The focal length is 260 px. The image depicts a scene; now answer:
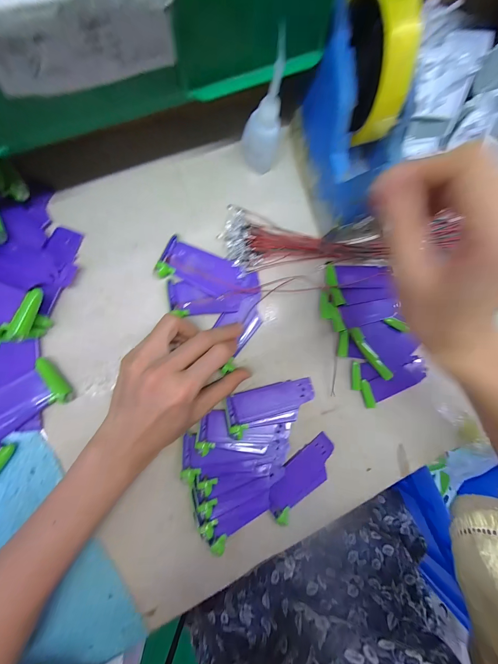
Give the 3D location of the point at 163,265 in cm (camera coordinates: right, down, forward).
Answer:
(-8.0, -6.3, 24.0)

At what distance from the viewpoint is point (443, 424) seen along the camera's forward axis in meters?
0.287

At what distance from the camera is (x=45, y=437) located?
0.226m

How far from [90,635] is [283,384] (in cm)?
27.4

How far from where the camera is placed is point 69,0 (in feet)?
0.367

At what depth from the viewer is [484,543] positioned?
195 millimetres

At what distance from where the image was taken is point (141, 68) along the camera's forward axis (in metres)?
0.160

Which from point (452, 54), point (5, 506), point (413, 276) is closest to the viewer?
point (413, 276)

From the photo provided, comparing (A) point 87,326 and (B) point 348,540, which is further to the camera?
(B) point 348,540

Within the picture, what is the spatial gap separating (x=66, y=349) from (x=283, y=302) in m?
0.210

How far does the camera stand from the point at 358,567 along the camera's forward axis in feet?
1.030

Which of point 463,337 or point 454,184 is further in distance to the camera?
point 463,337

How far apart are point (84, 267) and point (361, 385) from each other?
298 millimetres

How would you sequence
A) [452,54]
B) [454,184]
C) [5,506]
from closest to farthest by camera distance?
[454,184], [5,506], [452,54]

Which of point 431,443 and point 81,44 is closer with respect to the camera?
point 81,44

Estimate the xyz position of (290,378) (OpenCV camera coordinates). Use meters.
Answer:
(0.044, 0.048, 0.265)

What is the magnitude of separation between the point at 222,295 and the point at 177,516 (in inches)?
8.38

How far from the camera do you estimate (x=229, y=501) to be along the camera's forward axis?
0.772 ft

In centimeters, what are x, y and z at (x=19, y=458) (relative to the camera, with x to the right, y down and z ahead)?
(-19.6, 10.7, 22.2)

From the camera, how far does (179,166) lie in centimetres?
25.3

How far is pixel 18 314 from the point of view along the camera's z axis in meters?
0.204

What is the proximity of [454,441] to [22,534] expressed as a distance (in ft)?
1.345

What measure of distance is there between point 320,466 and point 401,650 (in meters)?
0.125
